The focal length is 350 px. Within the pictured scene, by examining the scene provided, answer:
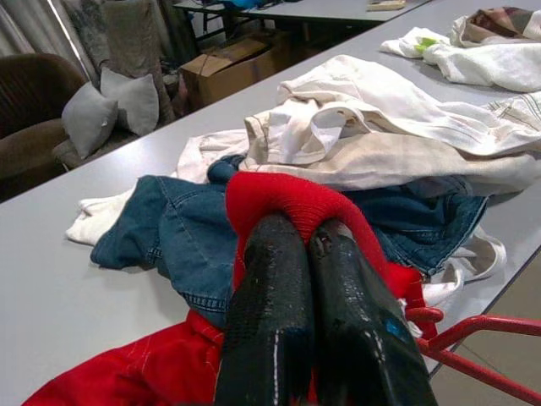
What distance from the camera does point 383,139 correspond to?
37.8 cm

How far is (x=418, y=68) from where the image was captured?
2.568 ft

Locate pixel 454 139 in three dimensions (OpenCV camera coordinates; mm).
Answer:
(213, -75, 399)

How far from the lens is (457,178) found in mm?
368

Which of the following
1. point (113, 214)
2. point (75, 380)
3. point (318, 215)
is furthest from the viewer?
point (113, 214)

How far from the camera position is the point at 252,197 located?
0.10 metres

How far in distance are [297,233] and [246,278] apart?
18 mm

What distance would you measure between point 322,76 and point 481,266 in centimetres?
31.9

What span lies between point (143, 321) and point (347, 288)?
0.39 meters

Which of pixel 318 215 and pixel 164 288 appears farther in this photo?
pixel 164 288

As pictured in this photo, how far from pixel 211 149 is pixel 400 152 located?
1.242ft

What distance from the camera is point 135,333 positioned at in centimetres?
38.4

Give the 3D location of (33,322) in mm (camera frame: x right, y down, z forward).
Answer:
(-294, 146, 423)

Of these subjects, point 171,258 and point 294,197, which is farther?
point 171,258

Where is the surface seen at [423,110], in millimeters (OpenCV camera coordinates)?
(188, -117, 425)

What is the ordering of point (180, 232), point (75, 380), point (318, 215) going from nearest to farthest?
1. point (318, 215)
2. point (75, 380)
3. point (180, 232)

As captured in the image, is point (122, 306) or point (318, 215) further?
point (122, 306)

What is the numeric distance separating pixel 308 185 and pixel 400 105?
393 millimetres

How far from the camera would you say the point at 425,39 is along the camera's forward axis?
0.84 m

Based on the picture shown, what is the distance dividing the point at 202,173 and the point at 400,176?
12.90 inches

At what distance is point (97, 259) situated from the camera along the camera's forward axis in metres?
0.46

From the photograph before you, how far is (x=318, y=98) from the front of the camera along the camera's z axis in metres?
0.47

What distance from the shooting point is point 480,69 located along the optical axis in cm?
66.5
